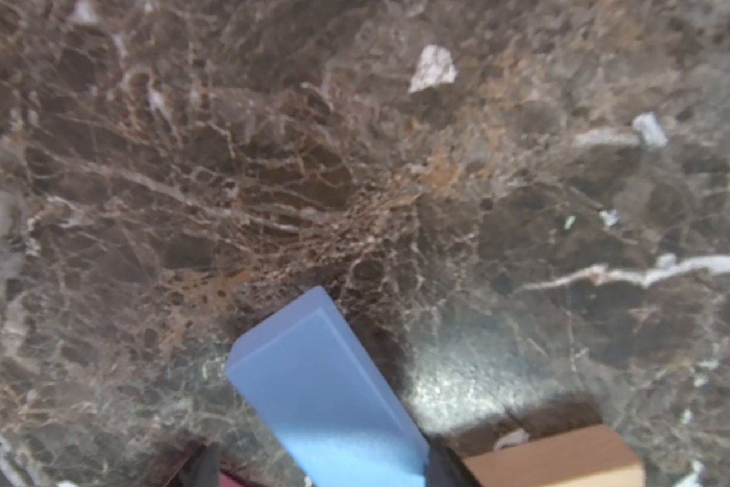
* **shift to point the jaws at the spare light blue block seen at x=321, y=408:** 0.000 m left / 0.015 m up
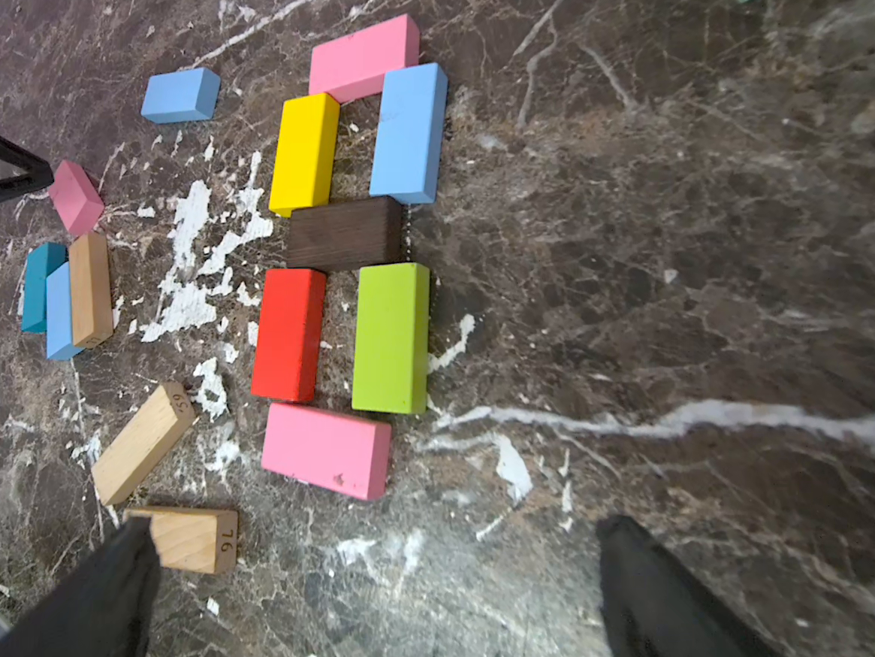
* **shift to point the jaws at the pink top bar seen at x=363, y=56:** 0.008 m left / 0.058 m up
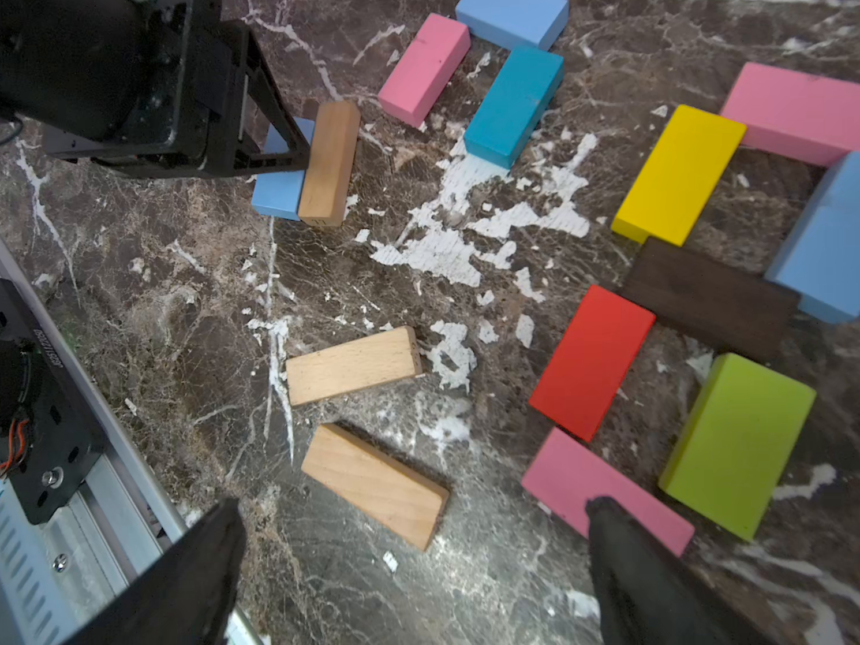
* **shift to point the jaws at the teal brick seen at x=513, y=104:** 0.053 m right / 0.082 m up
